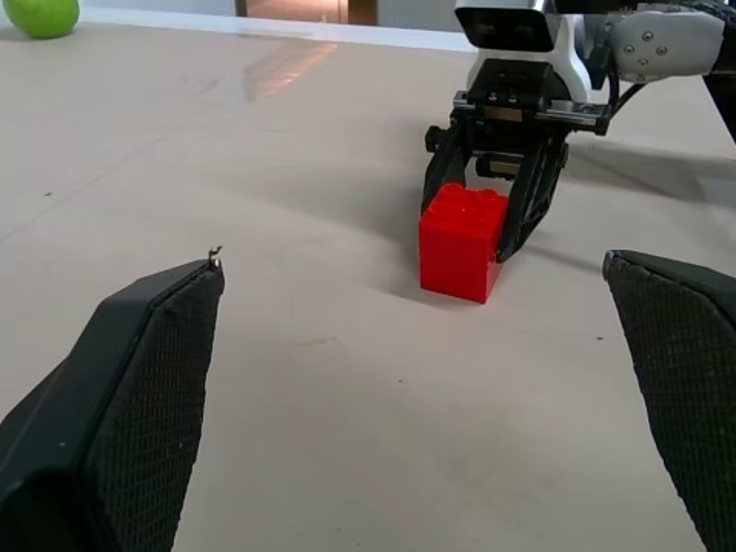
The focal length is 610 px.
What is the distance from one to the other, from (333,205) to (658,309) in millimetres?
266

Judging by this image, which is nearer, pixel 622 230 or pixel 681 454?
pixel 681 454

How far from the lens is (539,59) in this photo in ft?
0.96

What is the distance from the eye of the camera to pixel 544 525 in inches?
6.99

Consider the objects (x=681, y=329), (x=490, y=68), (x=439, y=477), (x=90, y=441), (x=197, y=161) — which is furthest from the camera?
(x=197, y=161)

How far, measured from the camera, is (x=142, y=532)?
2.68 inches

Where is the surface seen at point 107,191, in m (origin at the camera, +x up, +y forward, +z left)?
(0.050, 0.356, 0.155)

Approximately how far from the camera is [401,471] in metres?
0.19

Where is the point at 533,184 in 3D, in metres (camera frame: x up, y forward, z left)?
(0.043, 0.282, -0.077)

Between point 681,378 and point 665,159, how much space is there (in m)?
0.37

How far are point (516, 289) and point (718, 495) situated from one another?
0.20 meters

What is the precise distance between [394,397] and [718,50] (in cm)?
26.1

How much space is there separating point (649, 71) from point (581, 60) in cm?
5.6

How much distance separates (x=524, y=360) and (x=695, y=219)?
166mm

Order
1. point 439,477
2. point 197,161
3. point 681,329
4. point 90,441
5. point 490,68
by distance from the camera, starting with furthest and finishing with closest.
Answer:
point 197,161 → point 490,68 → point 439,477 → point 681,329 → point 90,441

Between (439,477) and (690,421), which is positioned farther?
(439,477)

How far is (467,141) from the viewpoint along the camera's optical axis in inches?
12.56

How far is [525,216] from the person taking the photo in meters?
0.27

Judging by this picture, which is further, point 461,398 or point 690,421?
point 461,398

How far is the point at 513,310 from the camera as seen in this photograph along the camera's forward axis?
26.3 centimetres

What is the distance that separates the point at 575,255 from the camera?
0.989 feet

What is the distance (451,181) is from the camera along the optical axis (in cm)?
30.3

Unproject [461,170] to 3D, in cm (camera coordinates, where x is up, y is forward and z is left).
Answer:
(5.6, 31.7, -4.9)
